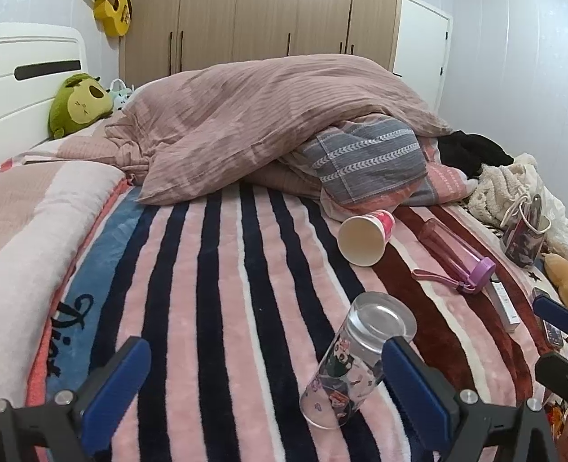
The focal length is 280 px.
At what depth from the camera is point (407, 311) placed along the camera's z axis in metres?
0.204

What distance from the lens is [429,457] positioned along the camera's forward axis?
7.61 inches

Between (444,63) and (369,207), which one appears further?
(444,63)

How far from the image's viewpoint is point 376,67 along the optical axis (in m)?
0.725

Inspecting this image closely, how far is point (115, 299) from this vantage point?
31.5 cm

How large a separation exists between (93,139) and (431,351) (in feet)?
2.995

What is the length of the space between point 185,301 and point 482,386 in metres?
0.428

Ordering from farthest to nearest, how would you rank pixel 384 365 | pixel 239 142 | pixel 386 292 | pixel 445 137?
pixel 445 137
pixel 239 142
pixel 386 292
pixel 384 365

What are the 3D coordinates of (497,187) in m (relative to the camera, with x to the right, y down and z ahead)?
(0.674, -0.155, 0.669)

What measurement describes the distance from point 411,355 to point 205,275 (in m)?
0.335

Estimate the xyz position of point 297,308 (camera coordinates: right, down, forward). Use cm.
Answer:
(1.9, 10.3, 35.7)

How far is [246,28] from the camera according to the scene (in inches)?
64.11

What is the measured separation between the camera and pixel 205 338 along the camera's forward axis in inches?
11.62

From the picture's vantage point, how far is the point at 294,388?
260mm

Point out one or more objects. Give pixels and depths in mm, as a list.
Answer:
- green plush toy (76, 104): 737 mm
- crumpled dusty-pink duvet (267, 119): 573 mm

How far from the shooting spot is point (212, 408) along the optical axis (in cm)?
22.2

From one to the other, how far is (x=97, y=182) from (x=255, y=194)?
36.6 cm

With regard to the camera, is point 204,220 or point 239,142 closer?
point 204,220
